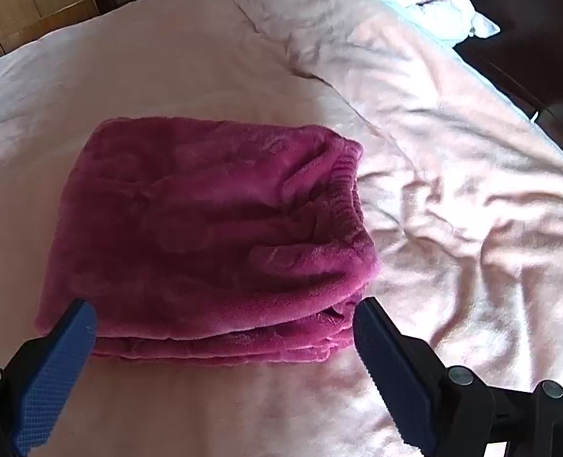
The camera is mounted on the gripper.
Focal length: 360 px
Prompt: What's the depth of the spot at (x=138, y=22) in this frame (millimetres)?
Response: 1004 millimetres.

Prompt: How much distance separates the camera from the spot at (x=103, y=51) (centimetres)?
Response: 90.3 centimetres.

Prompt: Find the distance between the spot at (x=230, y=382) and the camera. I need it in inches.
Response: 13.7 inches.

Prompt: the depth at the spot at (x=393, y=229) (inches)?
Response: 19.2 inches.

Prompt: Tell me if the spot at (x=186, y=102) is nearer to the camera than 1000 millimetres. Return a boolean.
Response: True

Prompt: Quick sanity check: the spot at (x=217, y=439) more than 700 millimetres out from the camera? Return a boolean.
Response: False

